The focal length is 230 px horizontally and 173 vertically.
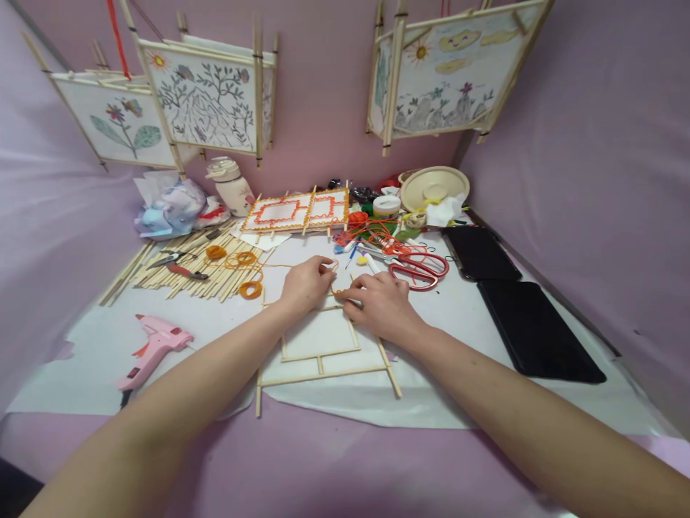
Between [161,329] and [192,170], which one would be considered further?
[192,170]

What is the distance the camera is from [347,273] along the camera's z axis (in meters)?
0.424

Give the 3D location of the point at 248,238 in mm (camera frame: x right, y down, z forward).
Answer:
(-223, -61, 500)

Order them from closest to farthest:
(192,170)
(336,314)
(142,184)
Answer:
(336,314) < (142,184) < (192,170)

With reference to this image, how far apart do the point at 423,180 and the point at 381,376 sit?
50.3 centimetres

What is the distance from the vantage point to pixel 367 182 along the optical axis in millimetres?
611

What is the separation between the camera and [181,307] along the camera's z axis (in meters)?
0.373

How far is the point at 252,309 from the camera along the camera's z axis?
366 mm

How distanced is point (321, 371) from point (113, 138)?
602mm

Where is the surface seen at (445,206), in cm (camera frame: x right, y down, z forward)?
(19.3, -13.8, 49.4)

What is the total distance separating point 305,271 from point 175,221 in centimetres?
38.8

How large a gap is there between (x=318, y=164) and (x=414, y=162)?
0.235m

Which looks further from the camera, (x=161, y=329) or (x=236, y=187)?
(x=236, y=187)

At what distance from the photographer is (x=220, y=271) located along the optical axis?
431 mm

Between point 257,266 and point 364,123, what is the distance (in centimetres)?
47.4

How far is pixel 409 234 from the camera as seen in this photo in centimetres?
49.9

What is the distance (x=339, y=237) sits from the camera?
1.584ft

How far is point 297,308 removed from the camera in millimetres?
302

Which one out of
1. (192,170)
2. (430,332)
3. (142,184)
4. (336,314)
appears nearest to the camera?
(430,332)

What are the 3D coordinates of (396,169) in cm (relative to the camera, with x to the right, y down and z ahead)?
(12.2, -29.5, 60.4)

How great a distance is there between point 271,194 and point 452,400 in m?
0.663

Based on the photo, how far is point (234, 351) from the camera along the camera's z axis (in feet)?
0.782
